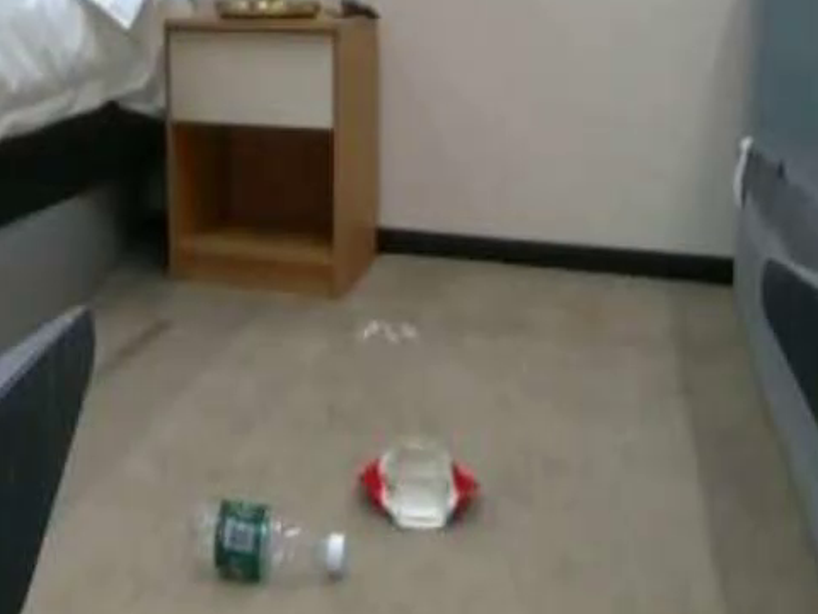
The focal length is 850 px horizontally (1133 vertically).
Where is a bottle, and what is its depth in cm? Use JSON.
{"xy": [242, 541], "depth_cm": 94.2}
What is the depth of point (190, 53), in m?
1.77
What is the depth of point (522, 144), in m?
1.95
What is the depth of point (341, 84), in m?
1.76
